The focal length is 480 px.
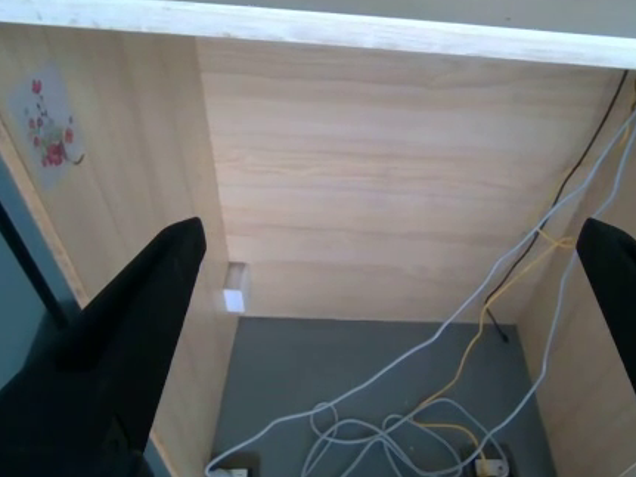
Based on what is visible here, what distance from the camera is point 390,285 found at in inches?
46.16

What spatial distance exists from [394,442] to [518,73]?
2.600 feet

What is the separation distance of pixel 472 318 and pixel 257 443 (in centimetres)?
61.0

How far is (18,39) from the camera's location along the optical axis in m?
0.372

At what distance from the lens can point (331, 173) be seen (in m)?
0.948

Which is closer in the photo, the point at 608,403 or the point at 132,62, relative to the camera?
the point at 132,62

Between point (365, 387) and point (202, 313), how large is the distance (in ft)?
1.462

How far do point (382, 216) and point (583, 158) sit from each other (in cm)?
40.2

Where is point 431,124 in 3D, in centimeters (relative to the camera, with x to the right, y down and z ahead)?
(20.5, -20.2, 87.0)

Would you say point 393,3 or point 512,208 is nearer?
point 393,3

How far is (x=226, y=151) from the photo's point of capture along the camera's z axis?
91.8cm

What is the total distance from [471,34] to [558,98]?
70.2cm

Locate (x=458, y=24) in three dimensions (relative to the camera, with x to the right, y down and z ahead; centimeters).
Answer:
(6.5, -9.9, 22.4)

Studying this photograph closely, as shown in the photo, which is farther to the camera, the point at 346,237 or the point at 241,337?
the point at 241,337

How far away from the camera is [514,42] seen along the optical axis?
227mm

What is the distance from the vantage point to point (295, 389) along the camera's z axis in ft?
3.759

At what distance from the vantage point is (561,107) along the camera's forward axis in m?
0.830

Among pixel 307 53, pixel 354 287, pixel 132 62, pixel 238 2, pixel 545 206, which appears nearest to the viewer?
pixel 238 2

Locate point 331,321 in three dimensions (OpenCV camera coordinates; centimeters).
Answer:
(3.7, 21.7, 126.2)

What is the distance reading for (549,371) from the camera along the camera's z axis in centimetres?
106.7

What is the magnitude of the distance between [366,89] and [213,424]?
2.495 feet

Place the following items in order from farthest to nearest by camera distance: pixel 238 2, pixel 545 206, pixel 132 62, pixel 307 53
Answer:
pixel 545 206
pixel 307 53
pixel 132 62
pixel 238 2

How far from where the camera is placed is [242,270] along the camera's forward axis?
3.644 ft
